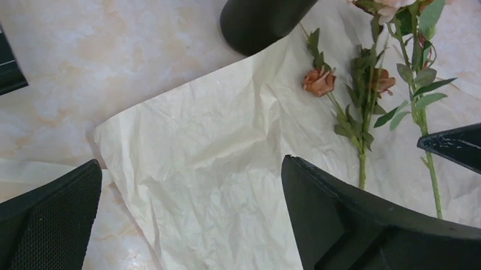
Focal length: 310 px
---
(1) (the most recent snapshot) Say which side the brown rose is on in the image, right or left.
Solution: right
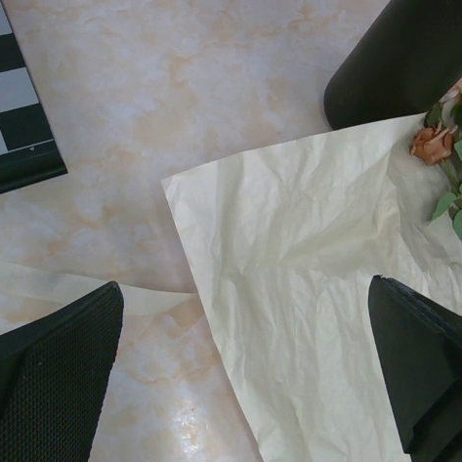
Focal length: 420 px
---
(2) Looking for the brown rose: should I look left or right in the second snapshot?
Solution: right
